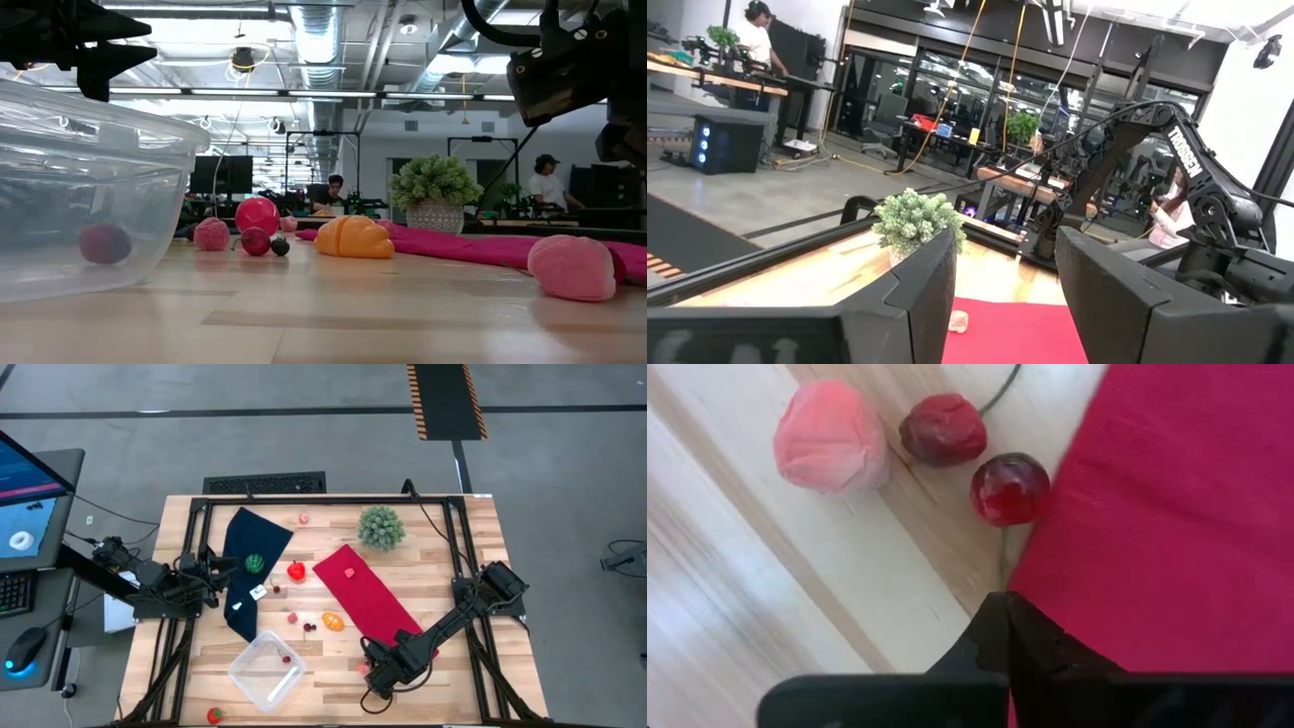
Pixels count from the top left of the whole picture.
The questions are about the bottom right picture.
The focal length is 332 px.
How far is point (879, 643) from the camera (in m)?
0.12
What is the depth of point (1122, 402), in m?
0.09
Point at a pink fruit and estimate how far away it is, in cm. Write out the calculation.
Position in the image: (831, 436)
Endpoints: (773, 449), (878, 424)
Size in the image = √((878 − 773)² + (449 − 424)²) = 108 px
Actual size ≈ 2.6 cm
Depth = focal length × actual size / size in the image = 332 × 2.6 / 108 = 8.0 cm
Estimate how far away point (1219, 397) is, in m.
0.09
